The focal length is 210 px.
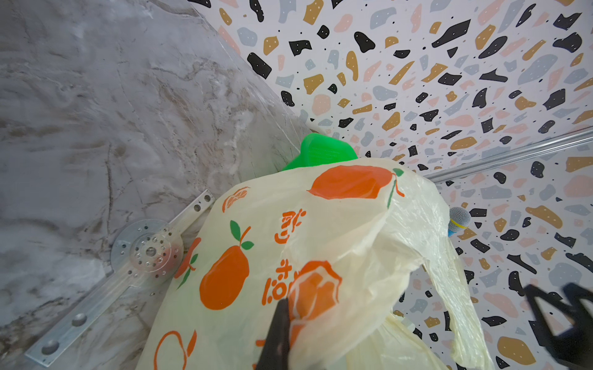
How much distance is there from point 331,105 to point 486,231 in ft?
2.020

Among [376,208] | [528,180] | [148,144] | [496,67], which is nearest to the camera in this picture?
[376,208]

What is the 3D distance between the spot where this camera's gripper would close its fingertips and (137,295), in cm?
20.1

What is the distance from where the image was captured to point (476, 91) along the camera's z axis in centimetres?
49.2

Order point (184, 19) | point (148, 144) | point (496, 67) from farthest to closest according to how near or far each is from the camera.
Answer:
1. point (496, 67)
2. point (184, 19)
3. point (148, 144)

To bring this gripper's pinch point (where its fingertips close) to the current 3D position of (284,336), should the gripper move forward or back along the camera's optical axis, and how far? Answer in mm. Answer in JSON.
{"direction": "back", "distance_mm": 23}

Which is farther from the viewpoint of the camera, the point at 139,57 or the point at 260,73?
the point at 260,73

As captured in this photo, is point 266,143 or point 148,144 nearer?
point 148,144

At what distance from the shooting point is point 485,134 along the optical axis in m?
0.602

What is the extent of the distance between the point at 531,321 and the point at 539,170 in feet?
1.313

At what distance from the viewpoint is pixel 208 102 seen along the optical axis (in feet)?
1.096

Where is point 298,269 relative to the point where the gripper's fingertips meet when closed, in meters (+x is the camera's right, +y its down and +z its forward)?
(0.004, -0.014, 0.018)

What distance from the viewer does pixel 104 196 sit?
0.210 m

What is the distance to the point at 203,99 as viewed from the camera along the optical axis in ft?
1.082

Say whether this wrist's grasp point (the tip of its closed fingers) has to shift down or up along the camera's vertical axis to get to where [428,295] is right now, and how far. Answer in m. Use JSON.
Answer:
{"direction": "down", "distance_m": 0.258}

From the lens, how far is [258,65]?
465mm

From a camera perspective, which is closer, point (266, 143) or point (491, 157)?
point (266, 143)

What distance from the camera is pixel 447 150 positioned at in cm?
66.3

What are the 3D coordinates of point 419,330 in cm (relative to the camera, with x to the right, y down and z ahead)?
(41.2, 40.9, 67.2)

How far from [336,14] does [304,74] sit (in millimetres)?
122

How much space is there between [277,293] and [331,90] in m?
0.501

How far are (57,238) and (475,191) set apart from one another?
0.974 metres

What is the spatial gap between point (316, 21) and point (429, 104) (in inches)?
13.58

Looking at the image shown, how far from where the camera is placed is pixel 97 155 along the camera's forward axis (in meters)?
0.213

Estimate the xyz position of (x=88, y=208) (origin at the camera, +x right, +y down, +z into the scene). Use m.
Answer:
(-0.195, 0.011, 0.198)

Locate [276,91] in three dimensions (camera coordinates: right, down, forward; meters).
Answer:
(-0.040, -0.243, 0.520)

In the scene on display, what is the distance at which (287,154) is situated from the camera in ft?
1.551
